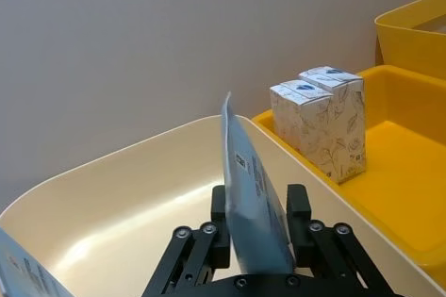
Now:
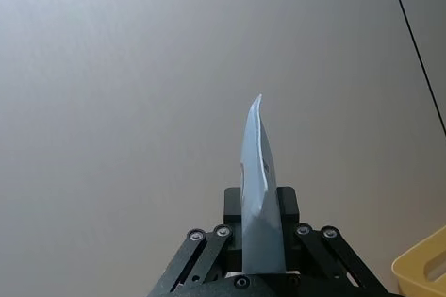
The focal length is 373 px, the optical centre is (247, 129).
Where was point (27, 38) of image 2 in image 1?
out of view
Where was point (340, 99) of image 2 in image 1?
out of view
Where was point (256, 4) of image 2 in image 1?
out of view
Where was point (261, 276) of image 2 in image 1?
on the gripper
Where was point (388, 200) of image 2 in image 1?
out of view
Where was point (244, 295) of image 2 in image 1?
on the gripper
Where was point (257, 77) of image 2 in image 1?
out of view
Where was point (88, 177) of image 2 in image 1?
out of view
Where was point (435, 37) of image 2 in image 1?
out of view
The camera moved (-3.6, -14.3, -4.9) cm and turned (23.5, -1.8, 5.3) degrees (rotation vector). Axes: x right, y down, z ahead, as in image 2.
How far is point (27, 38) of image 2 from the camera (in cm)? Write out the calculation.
Match in image 1: out of view, so can't triangulate
Depth ≈ 38.3 cm
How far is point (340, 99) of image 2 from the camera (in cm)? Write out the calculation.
Match in image 1: out of view, so can't triangulate
Depth ≈ 49.9 cm
